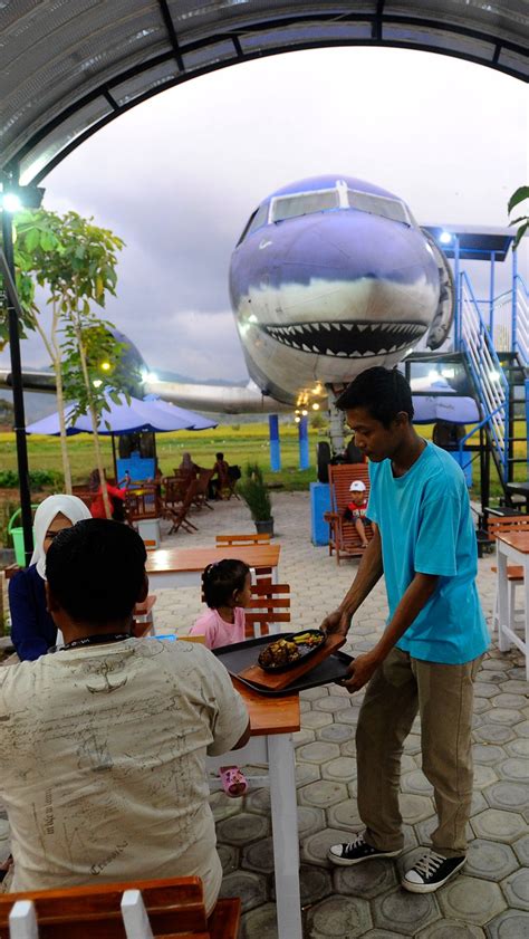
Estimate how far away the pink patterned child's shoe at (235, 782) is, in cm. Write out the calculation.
Edges: (233, 766), (233, 797)
Physical span parallel to the image plane ≈ 16.0 cm
Span in the image = 797 − 766 = 31 px
Focal length ≈ 600 px
Distance = focal length × physical span ÷ span in the image = 600 × 16.0 ÷ 31 = 309.7 cm
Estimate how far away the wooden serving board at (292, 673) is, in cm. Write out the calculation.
Edges: (240, 682), (345, 639)
Physical span parallel to the image plane ≈ 38.8 cm
Span in the image = √((345 − 240)² + (682 − 639)²) = 113 px
Distance = focal length × physical span ÷ span in the image = 600 × 38.8 ÷ 113 = 206.0 cm
